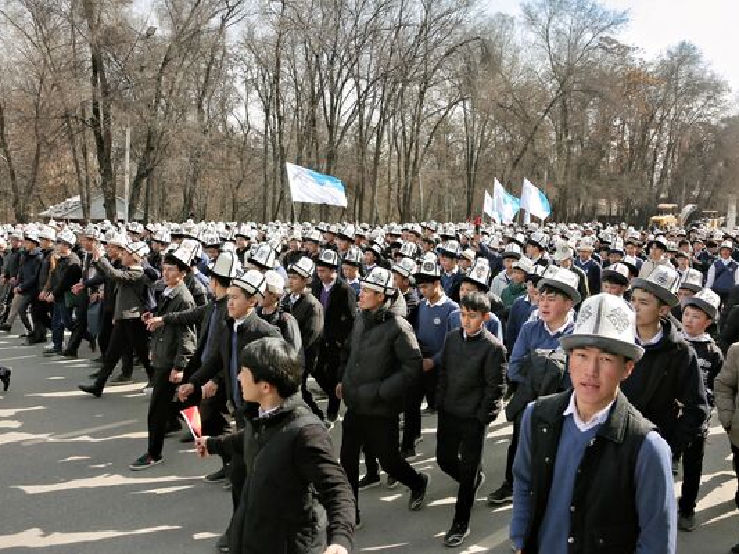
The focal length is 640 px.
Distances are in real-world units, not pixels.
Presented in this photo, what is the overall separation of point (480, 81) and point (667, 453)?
3603 cm

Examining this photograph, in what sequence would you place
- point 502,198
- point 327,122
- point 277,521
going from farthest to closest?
point 327,122 → point 502,198 → point 277,521

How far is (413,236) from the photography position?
15385 millimetres

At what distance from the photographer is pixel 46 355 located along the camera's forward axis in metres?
10.7

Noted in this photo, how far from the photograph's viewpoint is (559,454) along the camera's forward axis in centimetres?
234

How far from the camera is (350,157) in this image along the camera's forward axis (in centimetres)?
4191

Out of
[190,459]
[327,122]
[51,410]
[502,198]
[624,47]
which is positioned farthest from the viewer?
[624,47]

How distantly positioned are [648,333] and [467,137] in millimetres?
42854

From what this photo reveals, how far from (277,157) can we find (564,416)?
40714 millimetres

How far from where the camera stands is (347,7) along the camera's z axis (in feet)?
106

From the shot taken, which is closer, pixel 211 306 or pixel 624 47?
pixel 211 306

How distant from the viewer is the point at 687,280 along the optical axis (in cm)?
671

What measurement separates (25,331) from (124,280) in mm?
6270

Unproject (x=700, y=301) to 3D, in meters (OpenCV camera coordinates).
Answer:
(2.57, 0.19, 4.97)

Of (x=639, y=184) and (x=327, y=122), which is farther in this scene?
(x=639, y=184)

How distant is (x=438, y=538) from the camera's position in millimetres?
4697

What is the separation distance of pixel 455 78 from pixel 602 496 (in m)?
36.0

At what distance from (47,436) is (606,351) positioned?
6.32 m

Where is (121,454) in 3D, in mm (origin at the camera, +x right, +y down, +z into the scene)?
(-2425, 1741, 6283)

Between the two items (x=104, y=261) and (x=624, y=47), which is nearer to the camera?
(x=104, y=261)

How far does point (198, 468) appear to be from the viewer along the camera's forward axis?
5.95 metres

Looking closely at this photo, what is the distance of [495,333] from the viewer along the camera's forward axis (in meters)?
5.74

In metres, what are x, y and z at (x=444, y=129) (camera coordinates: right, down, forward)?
(5.46, -10.76, 46.72)
